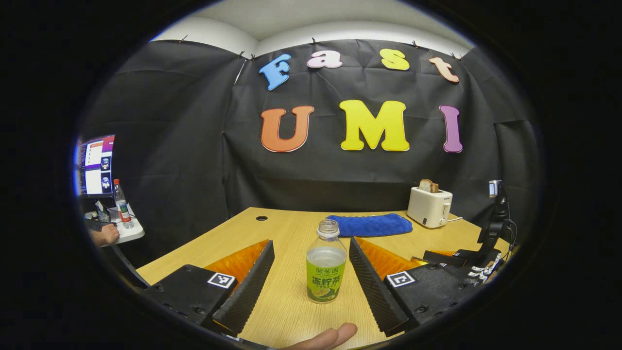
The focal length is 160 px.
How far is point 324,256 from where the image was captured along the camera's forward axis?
16.9 centimetres

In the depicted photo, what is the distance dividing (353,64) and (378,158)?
66.0cm

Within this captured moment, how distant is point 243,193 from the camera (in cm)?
84.6

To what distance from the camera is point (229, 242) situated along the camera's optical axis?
0.402 m

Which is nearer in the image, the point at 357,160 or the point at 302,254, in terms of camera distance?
the point at 302,254

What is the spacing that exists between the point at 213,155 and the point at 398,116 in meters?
1.029

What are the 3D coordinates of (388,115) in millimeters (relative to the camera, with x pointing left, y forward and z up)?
(-386, 641, 351)

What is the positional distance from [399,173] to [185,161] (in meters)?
1.070

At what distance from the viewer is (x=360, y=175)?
694 millimetres

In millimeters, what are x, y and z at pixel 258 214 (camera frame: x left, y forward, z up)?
(251, 700, -197)

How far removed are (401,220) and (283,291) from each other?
1.649 ft

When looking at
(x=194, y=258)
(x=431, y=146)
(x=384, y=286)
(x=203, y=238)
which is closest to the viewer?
(x=384, y=286)

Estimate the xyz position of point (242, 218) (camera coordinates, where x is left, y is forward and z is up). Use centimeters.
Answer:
(30.5, 62.8, -20.3)

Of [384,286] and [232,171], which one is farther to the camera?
[232,171]

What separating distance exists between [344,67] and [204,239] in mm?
1141

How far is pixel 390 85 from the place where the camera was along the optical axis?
2.031 feet

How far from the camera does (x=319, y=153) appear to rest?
73.5 cm

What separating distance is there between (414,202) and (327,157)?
1.550ft

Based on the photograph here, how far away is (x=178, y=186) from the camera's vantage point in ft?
1.855

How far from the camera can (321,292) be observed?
173 mm

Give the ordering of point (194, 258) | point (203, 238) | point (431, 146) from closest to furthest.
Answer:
point (194, 258), point (203, 238), point (431, 146)

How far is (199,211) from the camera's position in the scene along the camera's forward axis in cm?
67.0
